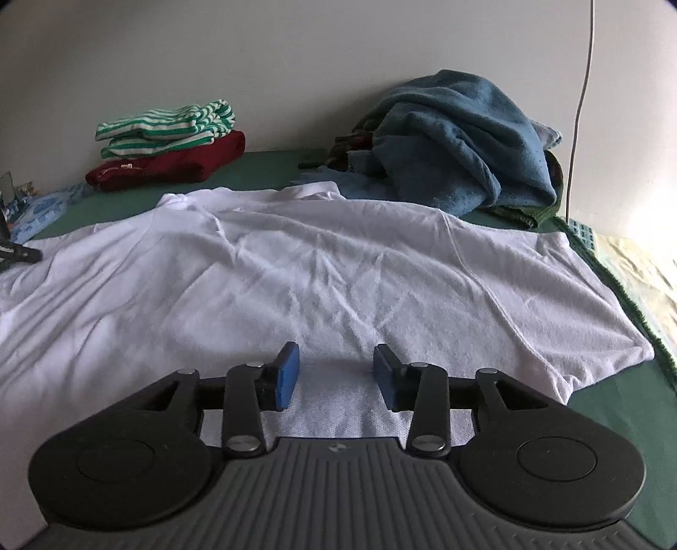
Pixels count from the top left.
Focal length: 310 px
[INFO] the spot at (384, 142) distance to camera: 37.1 cm
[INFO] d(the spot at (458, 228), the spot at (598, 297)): 13.8 cm
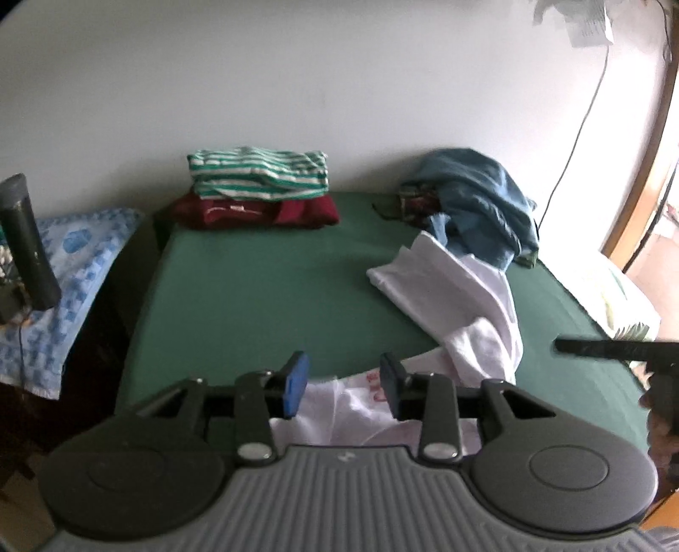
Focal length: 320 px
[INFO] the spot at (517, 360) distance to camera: 38.3 cm
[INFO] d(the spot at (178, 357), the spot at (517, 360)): 43.1 cm
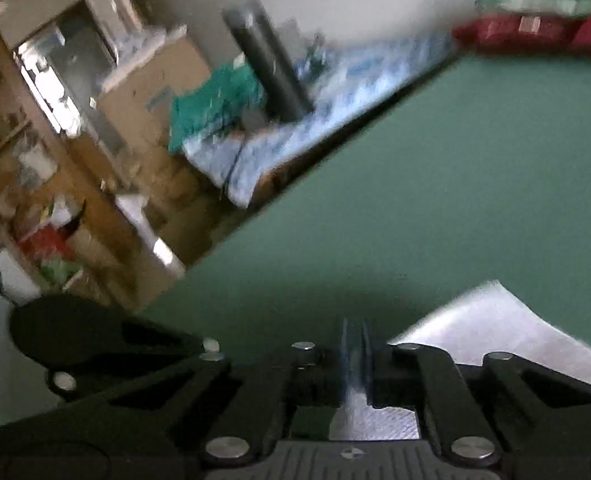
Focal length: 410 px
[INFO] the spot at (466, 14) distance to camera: 61.3 cm
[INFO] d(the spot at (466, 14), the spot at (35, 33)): 362.4 cm
